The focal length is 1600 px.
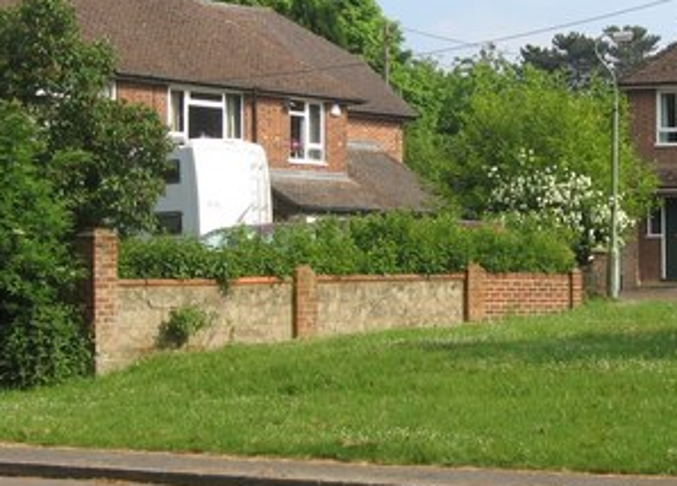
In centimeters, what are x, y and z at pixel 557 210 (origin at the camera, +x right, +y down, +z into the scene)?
(577, -87, 4182)

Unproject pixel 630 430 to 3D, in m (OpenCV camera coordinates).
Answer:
(2.80, 1.81, 15.22)

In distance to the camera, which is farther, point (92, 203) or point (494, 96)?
point (494, 96)

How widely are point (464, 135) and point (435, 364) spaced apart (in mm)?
28827

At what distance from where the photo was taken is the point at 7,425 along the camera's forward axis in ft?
61.5

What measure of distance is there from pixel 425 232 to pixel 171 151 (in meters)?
5.13

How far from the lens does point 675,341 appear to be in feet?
70.2

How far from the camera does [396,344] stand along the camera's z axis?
2280 centimetres

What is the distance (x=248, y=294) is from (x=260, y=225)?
20.9 ft

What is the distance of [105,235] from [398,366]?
5042 millimetres

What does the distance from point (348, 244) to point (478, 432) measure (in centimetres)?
1186

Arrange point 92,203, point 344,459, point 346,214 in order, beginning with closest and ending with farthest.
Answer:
point 344,459
point 92,203
point 346,214

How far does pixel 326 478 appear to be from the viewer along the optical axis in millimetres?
14256

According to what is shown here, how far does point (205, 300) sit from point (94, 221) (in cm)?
392

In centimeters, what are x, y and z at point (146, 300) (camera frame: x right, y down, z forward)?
(-277, 84, 2356)

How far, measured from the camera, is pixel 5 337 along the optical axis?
22.3 metres

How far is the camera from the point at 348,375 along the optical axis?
20.1m

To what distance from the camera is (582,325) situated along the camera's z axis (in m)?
25.6

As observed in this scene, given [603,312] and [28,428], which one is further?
[603,312]

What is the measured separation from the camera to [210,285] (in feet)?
80.5

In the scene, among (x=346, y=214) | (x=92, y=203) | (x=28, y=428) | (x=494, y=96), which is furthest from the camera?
(x=494, y=96)

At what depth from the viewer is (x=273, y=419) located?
1770 cm

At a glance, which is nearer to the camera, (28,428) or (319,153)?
(28,428)
